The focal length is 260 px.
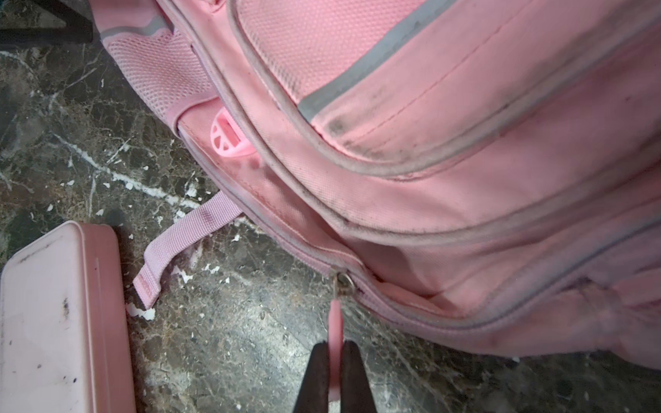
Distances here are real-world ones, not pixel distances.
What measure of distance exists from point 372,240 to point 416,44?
0.230ft

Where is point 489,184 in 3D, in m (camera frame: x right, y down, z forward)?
(0.056, -0.007, 0.090)

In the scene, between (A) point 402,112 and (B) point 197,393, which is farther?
(B) point 197,393

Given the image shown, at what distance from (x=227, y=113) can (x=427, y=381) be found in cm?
17.7

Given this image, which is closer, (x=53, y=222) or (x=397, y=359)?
(x=397, y=359)

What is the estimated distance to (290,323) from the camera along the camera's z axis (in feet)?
0.514

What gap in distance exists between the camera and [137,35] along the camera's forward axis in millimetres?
184

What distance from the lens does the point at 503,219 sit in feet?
0.291

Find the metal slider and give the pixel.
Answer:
(343,282)

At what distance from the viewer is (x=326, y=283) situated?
154 mm

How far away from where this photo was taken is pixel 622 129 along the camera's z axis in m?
0.080

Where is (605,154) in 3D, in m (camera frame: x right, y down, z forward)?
(0.087, -0.016, 0.081)

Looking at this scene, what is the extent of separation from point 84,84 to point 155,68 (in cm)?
16.7

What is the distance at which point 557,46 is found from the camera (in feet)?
0.265

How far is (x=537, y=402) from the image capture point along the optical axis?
0.116 meters

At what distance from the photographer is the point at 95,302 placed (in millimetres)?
176

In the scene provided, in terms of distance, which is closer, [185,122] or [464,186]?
[464,186]

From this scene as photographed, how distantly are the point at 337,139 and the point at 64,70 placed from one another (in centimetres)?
36.0
